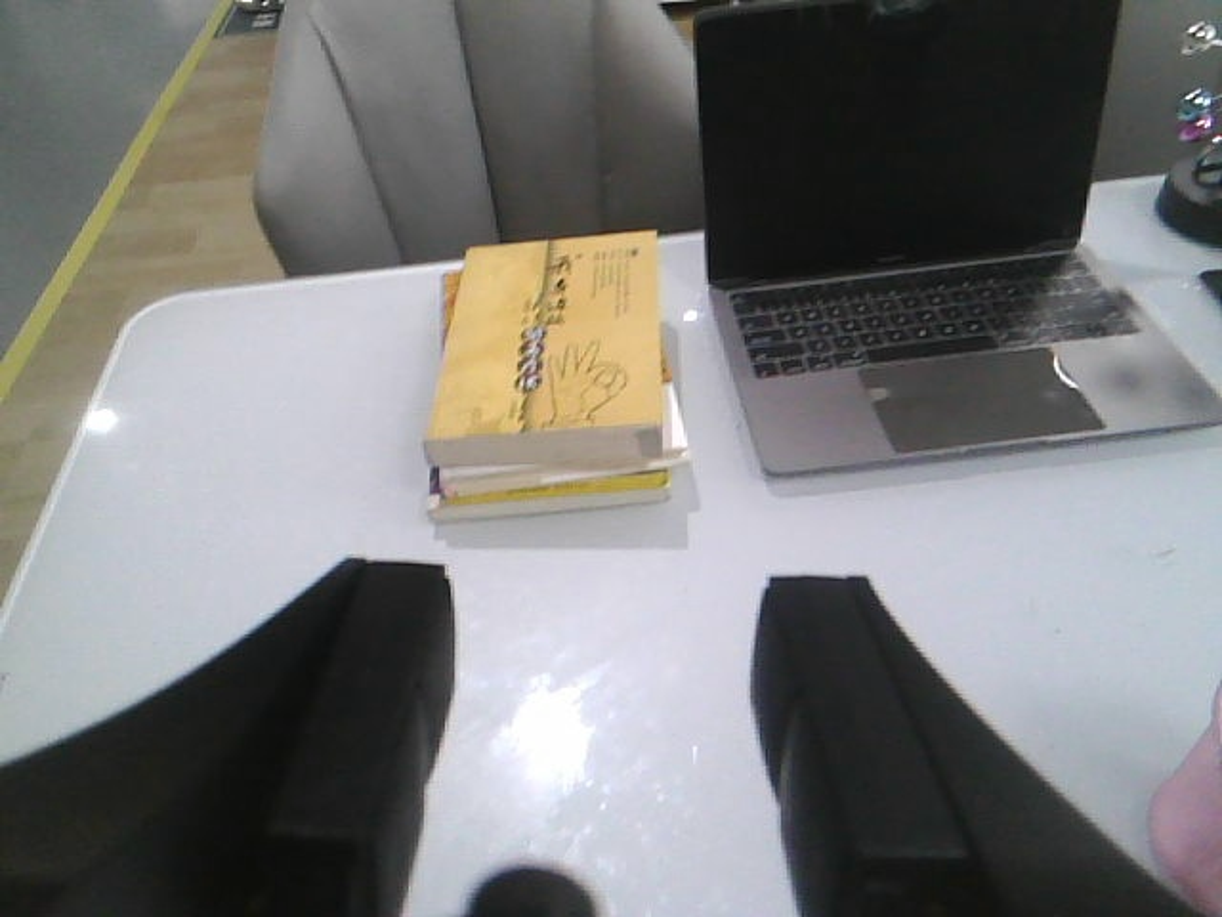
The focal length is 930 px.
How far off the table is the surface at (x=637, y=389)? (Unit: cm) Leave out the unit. 6.7
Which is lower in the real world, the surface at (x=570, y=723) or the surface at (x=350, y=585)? surface at (x=570, y=723)
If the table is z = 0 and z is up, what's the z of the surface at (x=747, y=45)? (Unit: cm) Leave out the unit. 18.3
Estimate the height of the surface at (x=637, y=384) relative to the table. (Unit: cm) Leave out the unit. 6.7
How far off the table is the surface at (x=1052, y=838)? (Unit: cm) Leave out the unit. 37.5
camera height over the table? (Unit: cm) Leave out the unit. 44.9
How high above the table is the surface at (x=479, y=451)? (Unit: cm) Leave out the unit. 5.0
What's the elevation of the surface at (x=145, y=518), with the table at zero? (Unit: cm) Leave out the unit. 0.0
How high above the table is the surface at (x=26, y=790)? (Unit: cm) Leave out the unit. 38.6
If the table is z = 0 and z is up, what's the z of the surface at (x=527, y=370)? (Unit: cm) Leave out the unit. 6.3
